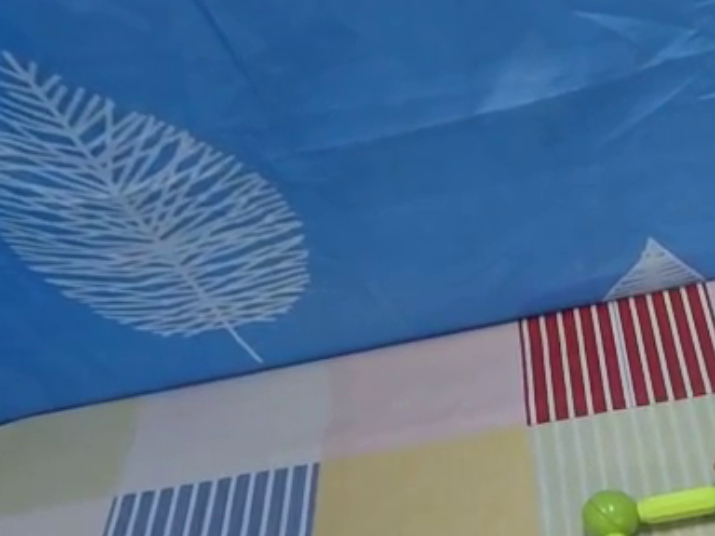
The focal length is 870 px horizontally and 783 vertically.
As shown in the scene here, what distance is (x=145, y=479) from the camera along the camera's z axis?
663 millimetres

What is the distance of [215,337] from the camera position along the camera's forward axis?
679mm

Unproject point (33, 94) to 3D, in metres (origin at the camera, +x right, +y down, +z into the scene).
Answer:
(-0.150, -0.090, 0.536)

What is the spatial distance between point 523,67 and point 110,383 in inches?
15.84

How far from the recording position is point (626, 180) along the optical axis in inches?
22.47

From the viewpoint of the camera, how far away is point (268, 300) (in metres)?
0.646

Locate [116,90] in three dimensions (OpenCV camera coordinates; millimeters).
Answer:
(-113, -95, 535)

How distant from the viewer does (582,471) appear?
54.0cm

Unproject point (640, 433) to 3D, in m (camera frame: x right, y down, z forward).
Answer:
(0.177, 0.116, 0.544)

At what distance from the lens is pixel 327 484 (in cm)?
60.7

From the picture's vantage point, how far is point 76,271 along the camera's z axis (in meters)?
0.631

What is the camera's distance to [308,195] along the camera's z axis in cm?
58.5

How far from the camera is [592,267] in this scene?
61.8 centimetres
